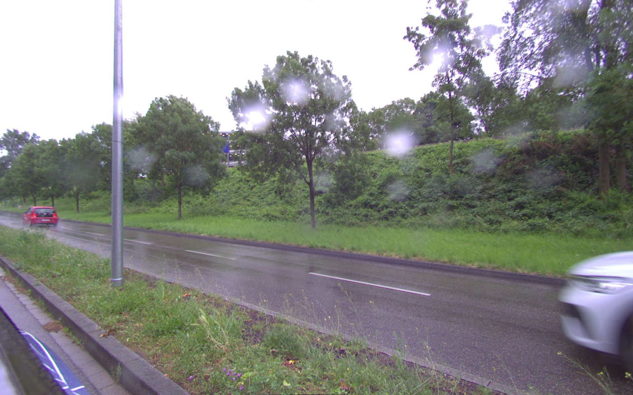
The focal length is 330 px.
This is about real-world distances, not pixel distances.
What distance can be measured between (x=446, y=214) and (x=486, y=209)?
182cm

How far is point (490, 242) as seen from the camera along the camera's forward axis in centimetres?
1171

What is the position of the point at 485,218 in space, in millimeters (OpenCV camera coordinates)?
(8077, 985, 15247)

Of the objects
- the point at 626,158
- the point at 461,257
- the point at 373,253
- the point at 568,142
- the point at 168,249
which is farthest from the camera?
the point at 568,142

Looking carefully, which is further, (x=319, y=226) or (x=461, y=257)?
(x=319, y=226)

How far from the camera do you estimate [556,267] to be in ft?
25.2

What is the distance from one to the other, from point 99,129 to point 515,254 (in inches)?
1559

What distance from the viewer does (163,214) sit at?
34.1 metres

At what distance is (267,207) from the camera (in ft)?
88.0

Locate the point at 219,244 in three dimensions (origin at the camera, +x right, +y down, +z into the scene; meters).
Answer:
(-4.39, 2.22, 15.72)

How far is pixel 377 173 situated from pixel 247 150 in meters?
11.1

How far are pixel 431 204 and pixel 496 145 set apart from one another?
25.9 ft

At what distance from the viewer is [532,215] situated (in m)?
14.3

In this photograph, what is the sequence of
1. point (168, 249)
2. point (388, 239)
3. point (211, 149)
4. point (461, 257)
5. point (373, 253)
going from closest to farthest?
point (461, 257)
point (373, 253)
point (168, 249)
point (388, 239)
point (211, 149)

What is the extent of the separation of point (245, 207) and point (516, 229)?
67.9 feet

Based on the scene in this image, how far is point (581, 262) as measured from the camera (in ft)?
26.0

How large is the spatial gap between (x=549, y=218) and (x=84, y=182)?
127ft

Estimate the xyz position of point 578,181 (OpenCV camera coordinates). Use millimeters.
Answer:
(12153, -648, 14962)

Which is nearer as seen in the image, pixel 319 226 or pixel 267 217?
pixel 319 226

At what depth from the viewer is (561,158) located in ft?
56.5

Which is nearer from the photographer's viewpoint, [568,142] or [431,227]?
[431,227]

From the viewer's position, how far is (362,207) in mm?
21096

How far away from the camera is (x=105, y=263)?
740cm
